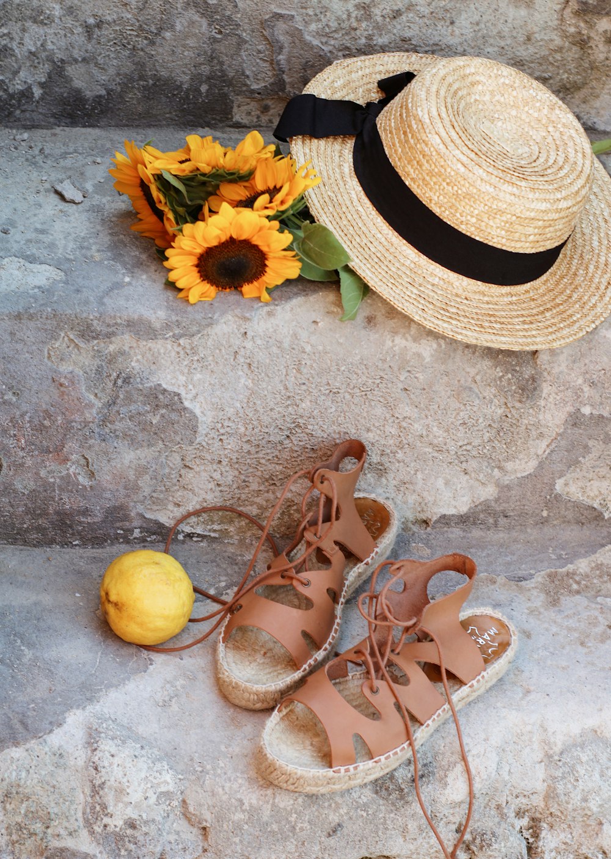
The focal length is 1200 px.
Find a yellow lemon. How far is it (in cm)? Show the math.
Location: (146, 596)
Opposite edges: (126, 552), (166, 640)
Span in the image = sqrt((166 - 126)**2 + (640 - 552)**2) = 97 px
Real span ~ 7.7 cm
Distance from the camera = focal length * real span / span in the image = 1200 * 7.7 / 97 = 95.3 cm
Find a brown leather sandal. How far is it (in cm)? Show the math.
Location: (388, 685)
Opposite edges: (280, 786), (473, 577)
Span in the image = sqrt((473 - 280)**2 + (786 - 577)**2) = 284 px
Real span ~ 22.1 cm
Distance from the camera = focal length * real span / span in the image = 1200 * 22.1 / 284 = 93.4 cm
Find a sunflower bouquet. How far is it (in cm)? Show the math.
Location: (233, 219)
Opposite edges: (112, 160), (367, 286)
Span in the image = sqrt((367 - 112)**2 + (286 - 160)**2) = 284 px
Real span ~ 24.5 cm
Distance from the camera = focal length * real span / span in the image = 1200 * 24.5 / 284 = 103.5 cm
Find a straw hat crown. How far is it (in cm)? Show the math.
Location: (490, 153)
Opposite edges: (403, 91), (578, 217)
Span in the image = sqrt((578 - 403)**2 + (217 - 91)**2) = 216 px
Real span ~ 18.5 cm
Distance from the camera = focal length * real span / span in the image = 1200 * 18.5 / 216 = 102.8 cm
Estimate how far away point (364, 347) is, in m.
1.070
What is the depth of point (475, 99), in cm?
105.6
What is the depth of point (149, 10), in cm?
121.1
